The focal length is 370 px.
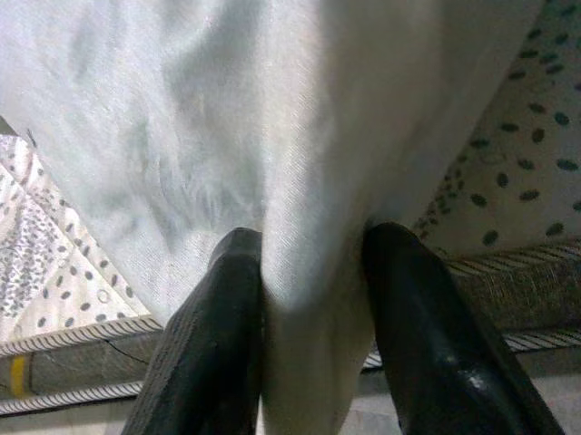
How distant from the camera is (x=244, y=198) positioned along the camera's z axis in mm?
91

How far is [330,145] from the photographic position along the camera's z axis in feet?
0.213

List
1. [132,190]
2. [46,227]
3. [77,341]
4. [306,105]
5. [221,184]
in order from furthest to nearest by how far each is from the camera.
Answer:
[46,227]
[77,341]
[132,190]
[221,184]
[306,105]

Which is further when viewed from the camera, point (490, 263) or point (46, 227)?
point (46, 227)

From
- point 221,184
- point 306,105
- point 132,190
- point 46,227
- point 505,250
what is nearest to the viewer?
point 306,105

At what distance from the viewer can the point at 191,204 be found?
0.104 m

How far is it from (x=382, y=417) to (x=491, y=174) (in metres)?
0.487

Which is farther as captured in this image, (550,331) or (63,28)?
(550,331)

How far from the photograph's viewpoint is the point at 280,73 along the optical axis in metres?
0.067

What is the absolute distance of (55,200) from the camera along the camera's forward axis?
1.032ft

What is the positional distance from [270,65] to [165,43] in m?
0.030

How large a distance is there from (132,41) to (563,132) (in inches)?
7.92

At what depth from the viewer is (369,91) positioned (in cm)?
6.7

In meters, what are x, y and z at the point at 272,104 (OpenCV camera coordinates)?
(-0.004, -0.021, 0.070)

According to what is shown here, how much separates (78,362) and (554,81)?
35.2 centimetres

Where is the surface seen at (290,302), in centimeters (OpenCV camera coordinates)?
(0.0, 1.7, 7.1)

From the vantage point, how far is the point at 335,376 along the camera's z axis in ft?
0.292

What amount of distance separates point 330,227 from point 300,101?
0.91 inches

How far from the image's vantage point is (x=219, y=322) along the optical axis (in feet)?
0.198

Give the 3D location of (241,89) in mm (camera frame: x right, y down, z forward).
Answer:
(-10, -26, 77)

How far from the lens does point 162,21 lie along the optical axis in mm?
82

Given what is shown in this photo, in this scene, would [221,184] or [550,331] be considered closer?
[221,184]

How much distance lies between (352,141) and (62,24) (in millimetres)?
92
